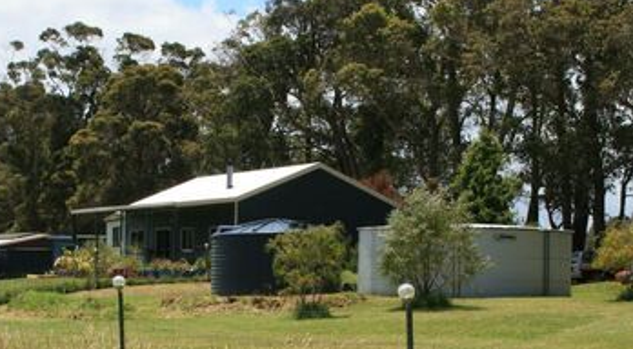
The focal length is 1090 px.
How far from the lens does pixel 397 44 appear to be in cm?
5364

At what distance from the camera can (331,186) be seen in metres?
46.9

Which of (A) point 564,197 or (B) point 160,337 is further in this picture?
(A) point 564,197

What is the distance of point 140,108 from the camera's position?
7186cm

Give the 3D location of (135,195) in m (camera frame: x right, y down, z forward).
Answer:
(-11.55, 1.34, 69.63)

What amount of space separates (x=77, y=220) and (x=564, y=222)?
3549 cm

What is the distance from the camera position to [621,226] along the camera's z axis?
32306mm

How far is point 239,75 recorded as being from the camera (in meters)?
61.3

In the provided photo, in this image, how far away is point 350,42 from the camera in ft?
181

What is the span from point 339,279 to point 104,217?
35.6 m

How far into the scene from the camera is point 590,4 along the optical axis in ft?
151

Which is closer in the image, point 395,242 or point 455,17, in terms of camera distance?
point 395,242

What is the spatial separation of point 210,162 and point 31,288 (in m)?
26.1

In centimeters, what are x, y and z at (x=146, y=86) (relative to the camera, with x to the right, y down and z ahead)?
(-1106, -573, 7123)

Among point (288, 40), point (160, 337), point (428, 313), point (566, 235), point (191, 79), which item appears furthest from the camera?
point (191, 79)

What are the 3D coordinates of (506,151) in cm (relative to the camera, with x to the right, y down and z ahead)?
(938, -111, 5428)

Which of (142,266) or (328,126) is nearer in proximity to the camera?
(142,266)

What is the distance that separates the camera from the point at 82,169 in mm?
71695

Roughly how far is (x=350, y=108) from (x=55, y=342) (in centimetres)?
4553

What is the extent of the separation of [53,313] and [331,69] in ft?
98.0

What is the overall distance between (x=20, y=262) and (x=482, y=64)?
30.0m

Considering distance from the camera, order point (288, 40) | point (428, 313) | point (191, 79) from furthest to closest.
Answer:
point (191, 79), point (288, 40), point (428, 313)

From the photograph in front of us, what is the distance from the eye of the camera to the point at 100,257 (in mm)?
43299
